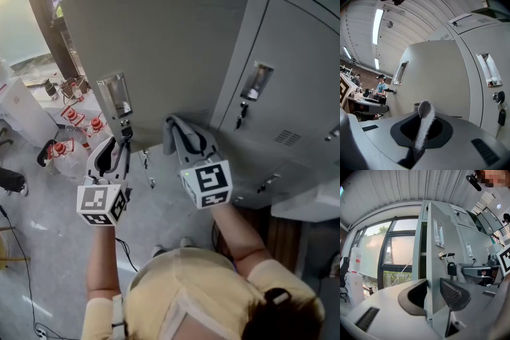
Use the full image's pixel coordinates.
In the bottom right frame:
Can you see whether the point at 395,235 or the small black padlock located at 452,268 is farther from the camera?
The point at 395,235
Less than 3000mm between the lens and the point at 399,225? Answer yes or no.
Yes
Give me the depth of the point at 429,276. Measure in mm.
Approximately 101mm
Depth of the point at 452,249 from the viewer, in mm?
Approximately 152mm
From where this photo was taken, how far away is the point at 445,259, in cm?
Approximately 12.5cm
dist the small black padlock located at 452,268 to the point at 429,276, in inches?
Approximately 1.9in
